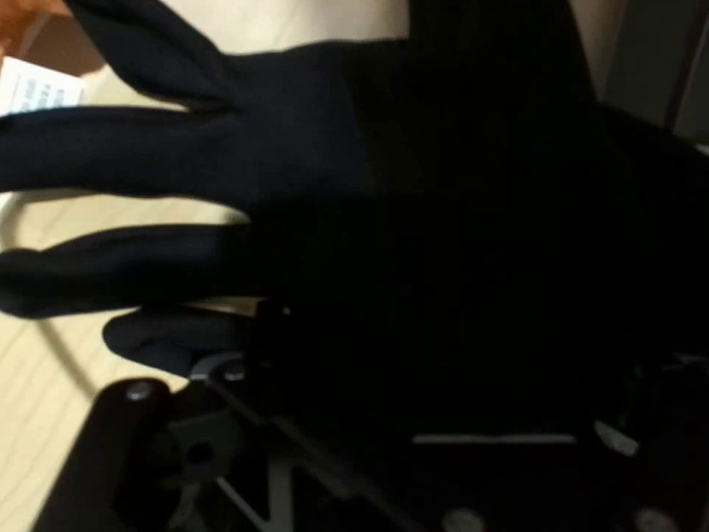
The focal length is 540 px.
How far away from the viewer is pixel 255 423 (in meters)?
0.098

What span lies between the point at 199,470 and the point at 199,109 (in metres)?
0.088

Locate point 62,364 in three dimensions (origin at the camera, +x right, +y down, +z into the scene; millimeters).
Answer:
(-92, 31, 166)

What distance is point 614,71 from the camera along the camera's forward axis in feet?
0.451

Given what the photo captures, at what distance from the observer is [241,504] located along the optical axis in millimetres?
109

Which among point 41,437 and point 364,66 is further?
point 41,437

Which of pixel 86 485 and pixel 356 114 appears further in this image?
pixel 356 114

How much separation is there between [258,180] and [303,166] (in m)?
0.013

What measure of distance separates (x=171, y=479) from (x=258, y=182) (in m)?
0.075

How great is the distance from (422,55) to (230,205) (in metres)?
0.063

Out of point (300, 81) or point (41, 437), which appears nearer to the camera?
point (300, 81)

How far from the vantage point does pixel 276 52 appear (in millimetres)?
135

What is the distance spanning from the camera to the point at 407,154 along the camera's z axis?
0.141 m

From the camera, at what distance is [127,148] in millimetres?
138

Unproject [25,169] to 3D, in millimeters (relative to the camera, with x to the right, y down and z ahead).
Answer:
(-86, -25, 138)

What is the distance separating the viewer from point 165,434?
0.338 feet

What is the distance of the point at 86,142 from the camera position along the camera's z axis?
0.136m

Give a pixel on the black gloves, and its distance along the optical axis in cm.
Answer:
[108,152], 13.8 cm
